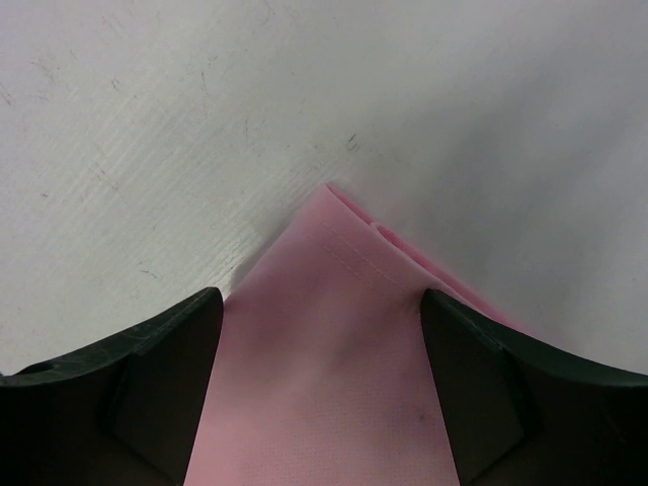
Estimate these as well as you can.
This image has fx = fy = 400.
<question>So how far away from us is the shirt located at (324, 345) in this picture (cm)?</question>
<answer>15.4</answer>
<question>Quick one: depth of the spot at pixel (565, 158) (cm)?</question>
<answer>14.0</answer>
<question>How far away does the spot at pixel (411, 265) sit from the point where this was shot (cm)?</question>
<answer>14.7</answer>
<question>distance from the spot at pixel (220, 437) to the shirt located at (324, 345) (cm)?</question>
<answer>6.0</answer>
<question>So is the spot at pixel (220, 437) further from the camera than 7 cm, would you say?</question>
<answer>Yes</answer>
<question>How much distance lies between the spot at pixel (422, 79) and the spot at pixel (156, 218), point to point (cm)?</question>
<answer>11.5</answer>
